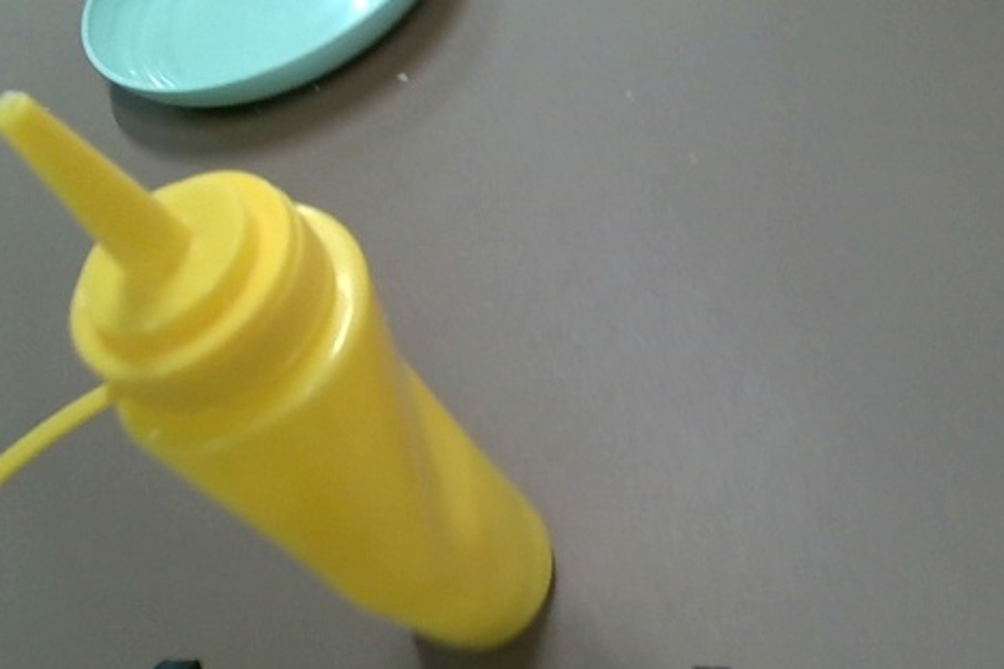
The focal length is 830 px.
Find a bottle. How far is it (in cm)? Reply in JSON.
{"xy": [230, 326], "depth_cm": 10.8}
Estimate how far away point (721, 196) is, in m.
0.286
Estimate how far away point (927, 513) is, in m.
0.216
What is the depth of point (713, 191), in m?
0.288
